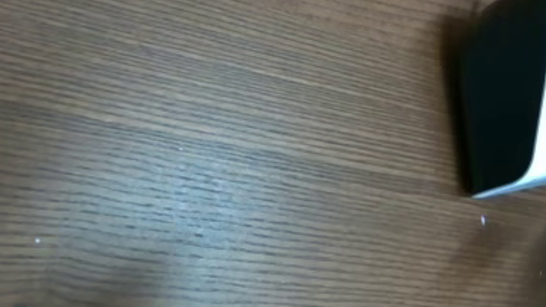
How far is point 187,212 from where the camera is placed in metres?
0.242

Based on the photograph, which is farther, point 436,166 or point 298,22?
point 436,166

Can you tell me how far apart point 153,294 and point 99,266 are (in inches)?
1.17

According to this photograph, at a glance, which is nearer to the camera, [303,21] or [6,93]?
[6,93]

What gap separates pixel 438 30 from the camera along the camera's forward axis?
1.076 ft

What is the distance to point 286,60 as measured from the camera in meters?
0.278

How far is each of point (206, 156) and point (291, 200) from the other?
5.4 cm

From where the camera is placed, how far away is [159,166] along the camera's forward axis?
239 mm

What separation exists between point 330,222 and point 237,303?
7.2cm

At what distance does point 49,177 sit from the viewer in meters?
0.217

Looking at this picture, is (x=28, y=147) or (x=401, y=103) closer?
(x=28, y=147)

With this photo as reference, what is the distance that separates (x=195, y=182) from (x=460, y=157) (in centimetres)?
18.0

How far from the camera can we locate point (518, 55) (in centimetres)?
26.7

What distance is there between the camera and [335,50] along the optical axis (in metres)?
0.292

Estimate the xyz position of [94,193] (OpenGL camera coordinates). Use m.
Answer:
(-0.086, -0.019, -0.224)

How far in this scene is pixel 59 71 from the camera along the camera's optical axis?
22.6cm

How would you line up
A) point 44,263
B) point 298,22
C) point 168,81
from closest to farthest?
point 44,263 → point 168,81 → point 298,22

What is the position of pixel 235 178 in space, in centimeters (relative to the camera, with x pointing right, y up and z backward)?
(-2.0, -1.4, -25.5)

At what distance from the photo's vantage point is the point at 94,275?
21.8cm

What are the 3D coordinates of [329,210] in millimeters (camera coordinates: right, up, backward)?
(32, -33, -276)

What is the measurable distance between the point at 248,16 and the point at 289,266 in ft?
0.460

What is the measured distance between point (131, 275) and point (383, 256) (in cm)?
14.9

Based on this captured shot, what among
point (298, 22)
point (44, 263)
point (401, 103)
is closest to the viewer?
point (44, 263)
